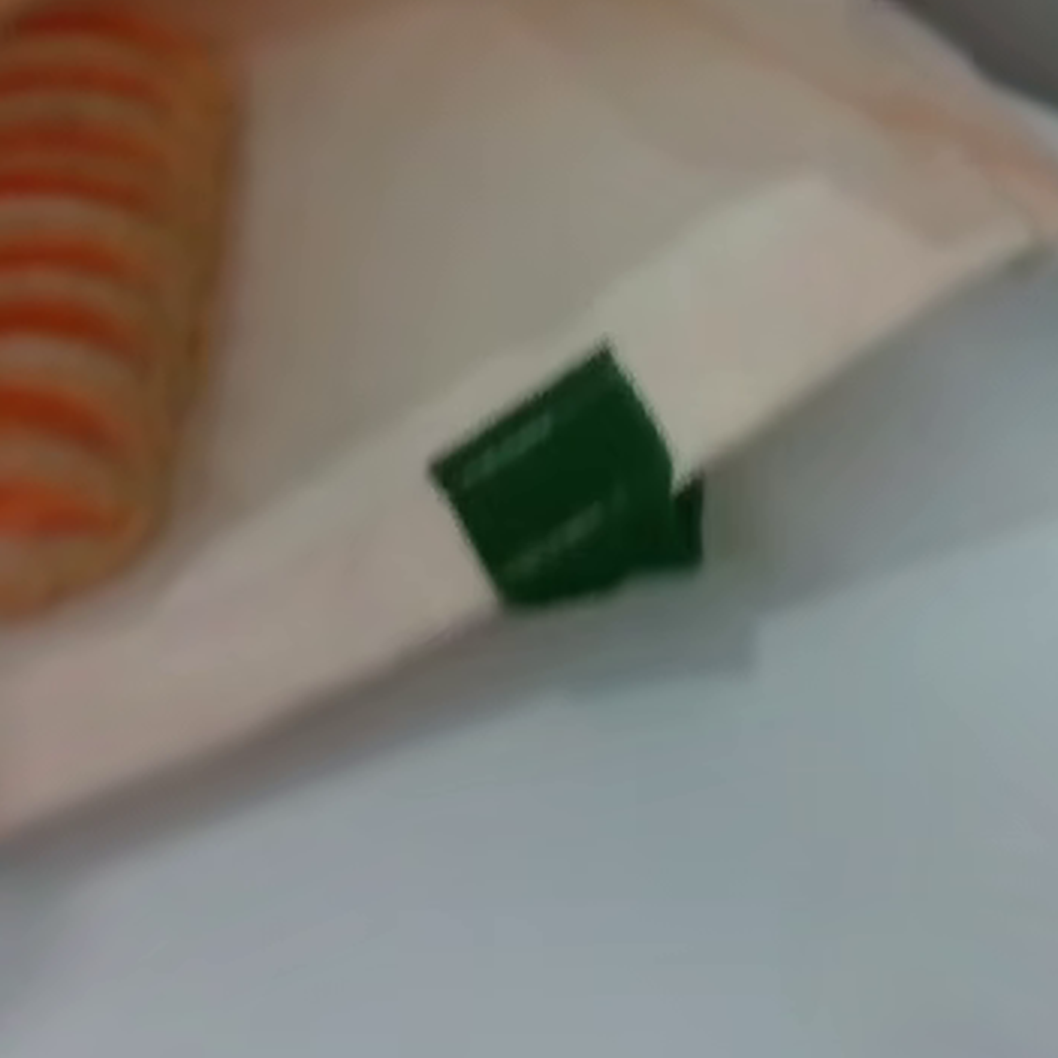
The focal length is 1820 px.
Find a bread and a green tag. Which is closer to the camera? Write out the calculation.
Bread: pixel (31, 299), depth ~ 34.2 cm
Green tag: pixel (571, 477), depth ~ 31.0 cm
Comparison: 31.0 < 34.2
Closer: green tag
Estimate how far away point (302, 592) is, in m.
0.329
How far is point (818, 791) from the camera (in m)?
0.297
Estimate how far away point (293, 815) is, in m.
0.314
